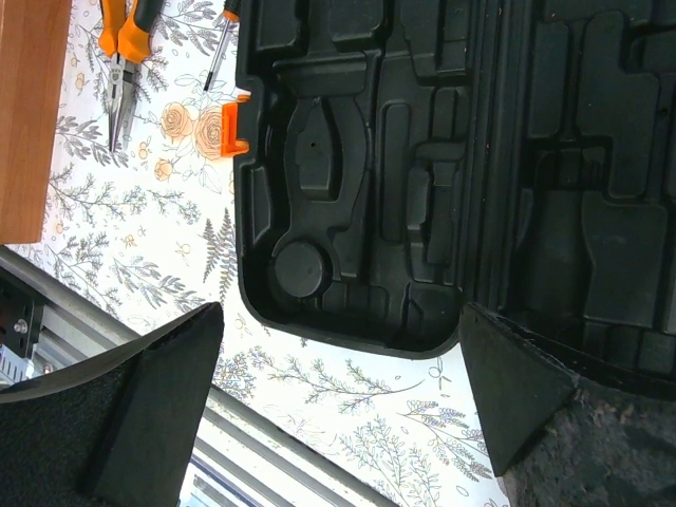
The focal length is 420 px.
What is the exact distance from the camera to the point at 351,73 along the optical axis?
0.245 m

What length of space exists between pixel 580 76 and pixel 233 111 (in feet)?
0.673

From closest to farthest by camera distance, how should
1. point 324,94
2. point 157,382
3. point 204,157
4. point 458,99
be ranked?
point 157,382 < point 458,99 < point 324,94 < point 204,157

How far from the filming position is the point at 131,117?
0.335m

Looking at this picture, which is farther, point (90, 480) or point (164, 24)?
point (164, 24)

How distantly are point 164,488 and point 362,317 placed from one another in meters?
0.167

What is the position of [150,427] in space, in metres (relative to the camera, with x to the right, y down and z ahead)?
(-0.043, 0.038, 0.093)

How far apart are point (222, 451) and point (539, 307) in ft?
0.852

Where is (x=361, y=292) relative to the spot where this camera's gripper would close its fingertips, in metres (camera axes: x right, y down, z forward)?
(0.013, 0.002, 0.106)

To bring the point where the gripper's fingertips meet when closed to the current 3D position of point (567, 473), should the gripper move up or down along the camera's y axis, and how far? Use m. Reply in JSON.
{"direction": "down", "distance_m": 0.022}

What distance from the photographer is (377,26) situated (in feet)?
0.718

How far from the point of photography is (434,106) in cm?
22.9

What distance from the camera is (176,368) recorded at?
10.7cm

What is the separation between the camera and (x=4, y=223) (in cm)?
36.6

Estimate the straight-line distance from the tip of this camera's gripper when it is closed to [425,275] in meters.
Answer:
0.089

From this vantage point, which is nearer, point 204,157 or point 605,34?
point 605,34

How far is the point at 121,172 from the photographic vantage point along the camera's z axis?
1.133 feet

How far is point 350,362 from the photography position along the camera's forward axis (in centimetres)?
27.1

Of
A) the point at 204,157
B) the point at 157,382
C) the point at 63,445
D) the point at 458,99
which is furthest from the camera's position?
the point at 204,157

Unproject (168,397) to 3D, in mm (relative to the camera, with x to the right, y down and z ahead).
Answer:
(-43, 35, 102)

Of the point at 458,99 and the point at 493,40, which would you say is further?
the point at 458,99

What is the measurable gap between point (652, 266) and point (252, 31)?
0.798ft

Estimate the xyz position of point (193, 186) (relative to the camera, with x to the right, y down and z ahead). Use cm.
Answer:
(-11.3, -5.5, 31.4)

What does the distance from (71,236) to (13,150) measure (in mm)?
84

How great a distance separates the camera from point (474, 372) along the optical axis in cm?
13.0

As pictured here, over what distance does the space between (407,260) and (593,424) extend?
0.567 feet

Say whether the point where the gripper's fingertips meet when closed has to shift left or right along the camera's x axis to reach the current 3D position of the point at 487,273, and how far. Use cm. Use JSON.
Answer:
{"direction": "right", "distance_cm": 7.1}
